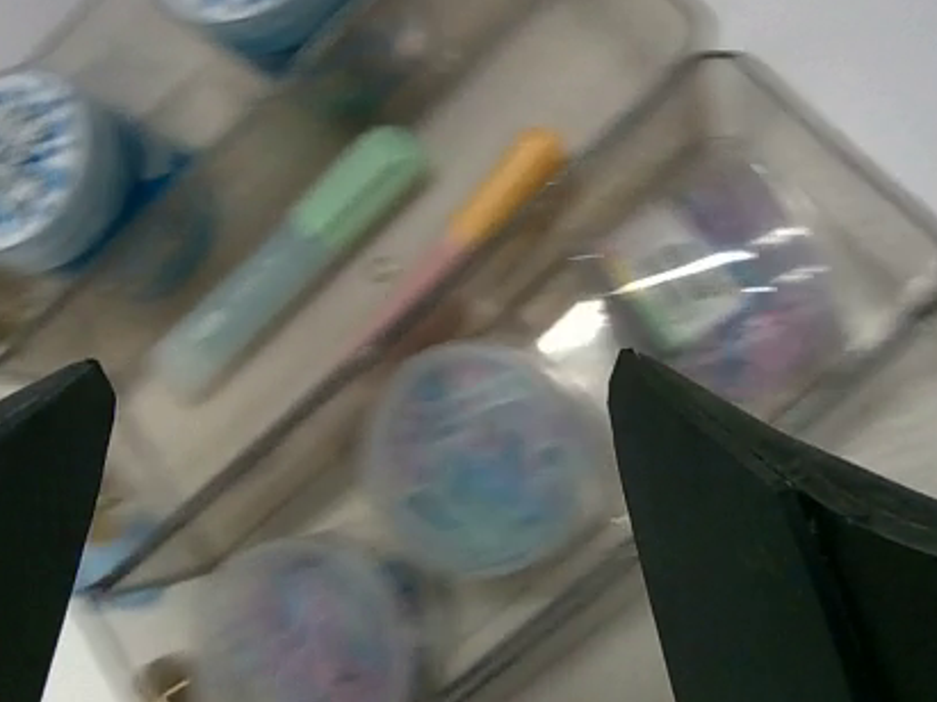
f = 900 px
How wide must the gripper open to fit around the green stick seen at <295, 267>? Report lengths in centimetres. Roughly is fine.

The green stick seen at <295, 267>: about 2 cm.

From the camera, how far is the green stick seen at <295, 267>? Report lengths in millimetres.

Looks like 298 mm.

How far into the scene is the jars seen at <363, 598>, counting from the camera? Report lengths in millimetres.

About 230 mm from the camera.

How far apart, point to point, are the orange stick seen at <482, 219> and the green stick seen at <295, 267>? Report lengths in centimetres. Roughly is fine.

Just about 7 cm.

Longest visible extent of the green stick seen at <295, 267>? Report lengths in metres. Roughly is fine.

0.12 m or so.

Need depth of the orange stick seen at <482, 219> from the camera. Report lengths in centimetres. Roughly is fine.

Its depth is about 27 cm.

